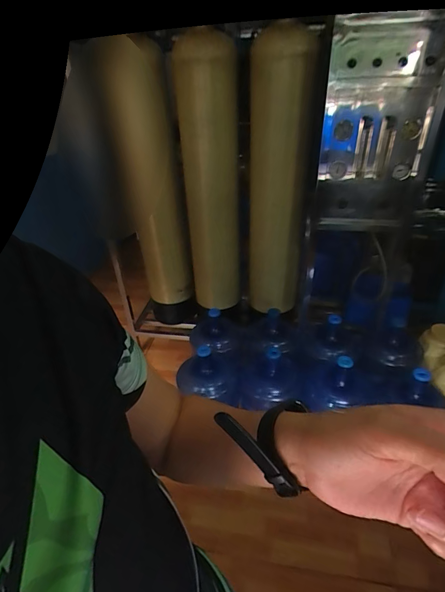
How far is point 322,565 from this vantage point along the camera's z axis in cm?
114.0

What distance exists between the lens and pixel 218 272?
1790mm

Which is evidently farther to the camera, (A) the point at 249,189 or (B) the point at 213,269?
(B) the point at 213,269

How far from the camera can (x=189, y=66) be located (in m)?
1.173

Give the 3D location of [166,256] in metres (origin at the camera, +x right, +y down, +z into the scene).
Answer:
(-0.290, -0.204, 1.791)

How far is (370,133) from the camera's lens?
115.3 centimetres

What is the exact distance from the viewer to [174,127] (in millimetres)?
1404

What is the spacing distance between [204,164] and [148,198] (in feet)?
1.222

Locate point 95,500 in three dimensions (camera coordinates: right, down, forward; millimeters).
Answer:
(-64, 103, 173)

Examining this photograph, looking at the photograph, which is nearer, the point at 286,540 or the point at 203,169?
the point at 286,540

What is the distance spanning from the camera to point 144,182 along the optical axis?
1631 mm

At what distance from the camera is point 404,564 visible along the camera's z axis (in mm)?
1141

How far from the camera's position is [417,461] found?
0.542 feet

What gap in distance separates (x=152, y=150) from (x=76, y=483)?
61.33 inches

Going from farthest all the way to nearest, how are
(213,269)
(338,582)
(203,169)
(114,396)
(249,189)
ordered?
(213,269) → (249,189) → (203,169) → (338,582) → (114,396)

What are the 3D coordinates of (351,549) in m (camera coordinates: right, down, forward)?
(0.444, 0.877, 1.187)

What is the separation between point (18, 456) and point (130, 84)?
154.6cm

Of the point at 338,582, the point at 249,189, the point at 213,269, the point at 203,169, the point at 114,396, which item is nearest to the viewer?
the point at 114,396

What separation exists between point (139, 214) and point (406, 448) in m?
1.715

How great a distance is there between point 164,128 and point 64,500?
152.8 cm

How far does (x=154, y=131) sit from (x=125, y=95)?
175mm

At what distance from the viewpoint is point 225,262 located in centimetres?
177.6

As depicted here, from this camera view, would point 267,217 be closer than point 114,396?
No
